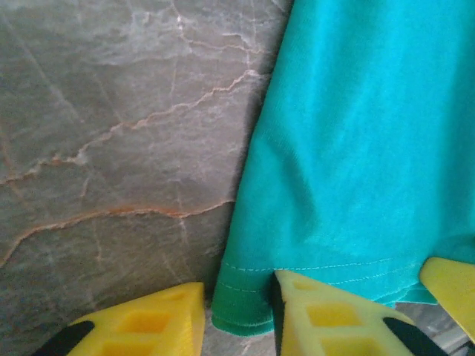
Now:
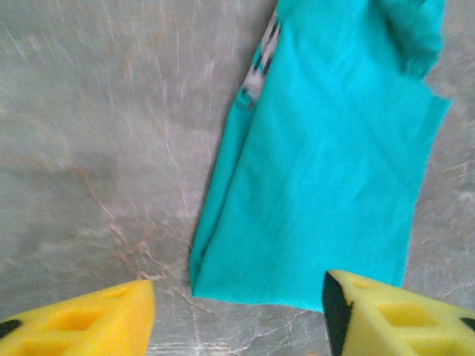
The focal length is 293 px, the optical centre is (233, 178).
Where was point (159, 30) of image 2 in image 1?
out of view
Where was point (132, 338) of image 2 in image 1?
on the gripper
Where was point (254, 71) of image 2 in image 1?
out of view
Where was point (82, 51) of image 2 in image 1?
out of view
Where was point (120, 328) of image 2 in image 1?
on the gripper
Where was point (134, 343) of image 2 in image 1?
on the gripper
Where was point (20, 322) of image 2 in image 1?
on the gripper
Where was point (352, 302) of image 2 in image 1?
on the gripper
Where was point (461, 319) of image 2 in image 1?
on the gripper
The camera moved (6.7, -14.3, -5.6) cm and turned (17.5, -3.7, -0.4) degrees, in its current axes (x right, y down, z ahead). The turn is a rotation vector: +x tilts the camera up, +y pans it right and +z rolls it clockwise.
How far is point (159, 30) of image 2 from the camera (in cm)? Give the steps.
Match in image 1: out of view, so can't triangulate
Depth: about 15.0 cm
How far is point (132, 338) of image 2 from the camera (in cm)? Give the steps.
Match in image 1: it moves with the camera, so can't triangulate
Depth: about 7.6 cm
